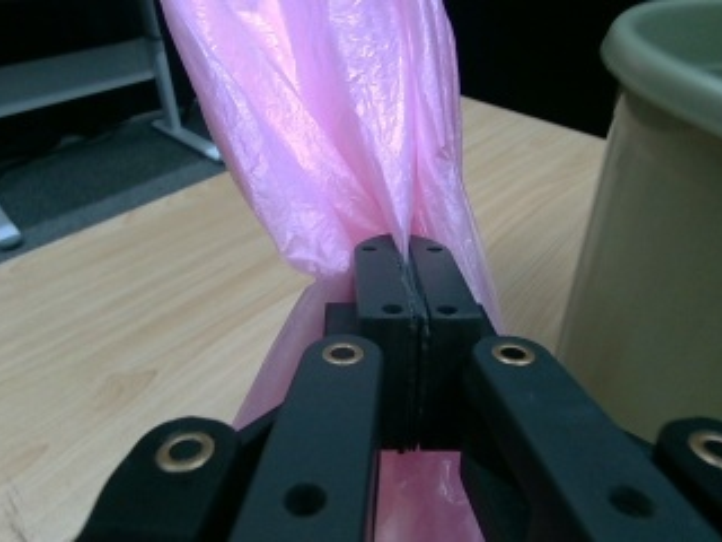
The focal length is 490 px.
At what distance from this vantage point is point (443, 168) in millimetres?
133

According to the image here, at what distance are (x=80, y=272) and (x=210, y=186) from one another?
15.1 cm

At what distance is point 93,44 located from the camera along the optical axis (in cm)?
183.1

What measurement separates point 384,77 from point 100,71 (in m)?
2.053

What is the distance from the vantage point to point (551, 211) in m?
0.453

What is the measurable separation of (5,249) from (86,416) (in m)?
1.489

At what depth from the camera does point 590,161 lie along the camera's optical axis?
1.754ft

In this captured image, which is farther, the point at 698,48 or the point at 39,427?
the point at 39,427

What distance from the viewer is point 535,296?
36.0cm

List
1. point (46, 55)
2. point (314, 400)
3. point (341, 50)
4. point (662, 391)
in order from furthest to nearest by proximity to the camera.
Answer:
point (46, 55) > point (662, 391) > point (341, 50) > point (314, 400)

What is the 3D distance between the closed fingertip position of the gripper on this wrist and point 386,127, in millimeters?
41

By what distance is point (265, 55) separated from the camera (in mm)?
132

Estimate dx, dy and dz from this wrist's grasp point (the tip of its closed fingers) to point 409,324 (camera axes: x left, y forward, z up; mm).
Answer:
(1, -28, -7)

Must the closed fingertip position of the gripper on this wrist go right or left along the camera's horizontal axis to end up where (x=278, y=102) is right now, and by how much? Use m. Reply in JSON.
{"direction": "left", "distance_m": 0.032}

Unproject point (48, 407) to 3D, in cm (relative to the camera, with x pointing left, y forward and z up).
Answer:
(17.8, 27.6, -7.8)

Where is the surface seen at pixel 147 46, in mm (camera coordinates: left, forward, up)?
(811, 1851, 856)

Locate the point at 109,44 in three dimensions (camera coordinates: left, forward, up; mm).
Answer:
(955, 1843, 862)

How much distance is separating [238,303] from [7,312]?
0.157 m

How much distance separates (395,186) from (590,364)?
0.133 meters

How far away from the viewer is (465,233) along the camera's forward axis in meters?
0.134

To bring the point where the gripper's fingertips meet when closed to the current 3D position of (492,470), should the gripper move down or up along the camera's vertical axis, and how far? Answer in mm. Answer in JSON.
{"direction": "down", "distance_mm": 29}

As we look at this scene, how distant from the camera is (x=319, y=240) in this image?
132 mm

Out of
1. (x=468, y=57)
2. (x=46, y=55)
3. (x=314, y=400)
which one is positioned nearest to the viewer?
(x=314, y=400)

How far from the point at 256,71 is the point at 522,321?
10.42 inches

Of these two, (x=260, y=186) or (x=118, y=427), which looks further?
(x=118, y=427)

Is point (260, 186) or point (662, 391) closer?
point (260, 186)

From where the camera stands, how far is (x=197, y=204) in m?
0.451
